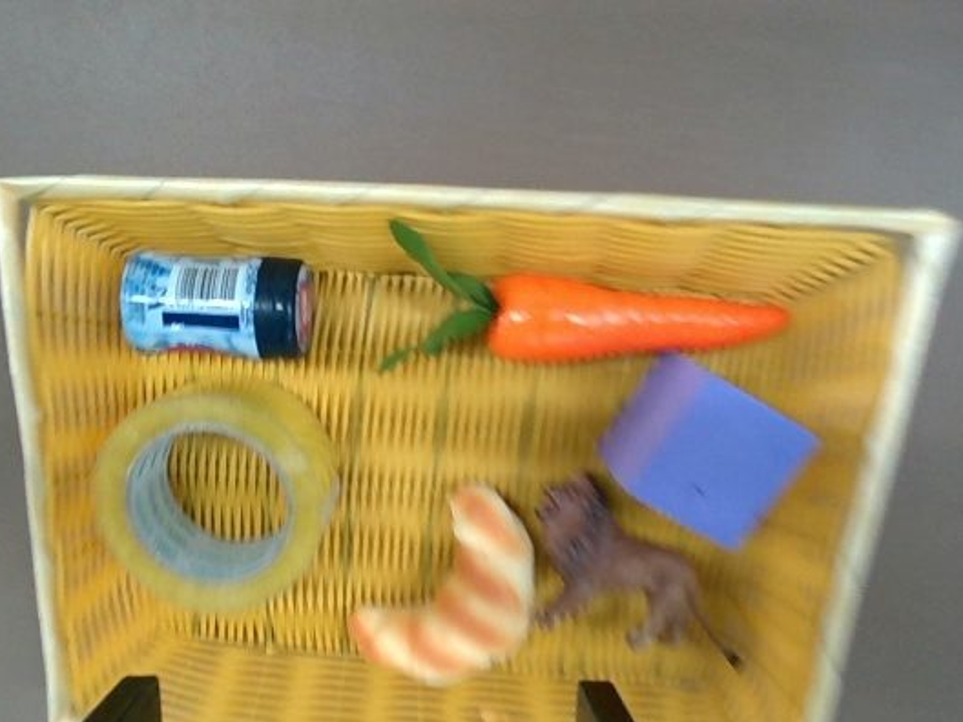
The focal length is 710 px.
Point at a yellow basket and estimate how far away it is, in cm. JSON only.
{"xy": [274, 697], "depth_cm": 39.1}
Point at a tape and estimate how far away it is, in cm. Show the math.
Position in the image: (196, 569)
Opposite edges: (96, 520), (337, 481)
Apparent size = sqrt((337 - 96)^2 + (520 - 481)^2) = 244 px
Actual size: about 11.8 cm
Distance from the camera = focal length * actual size / apparent size = 710 * 11.8 / 244 = 34.3 cm
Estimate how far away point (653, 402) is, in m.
0.328
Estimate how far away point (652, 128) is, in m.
0.328
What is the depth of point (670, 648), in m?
0.386
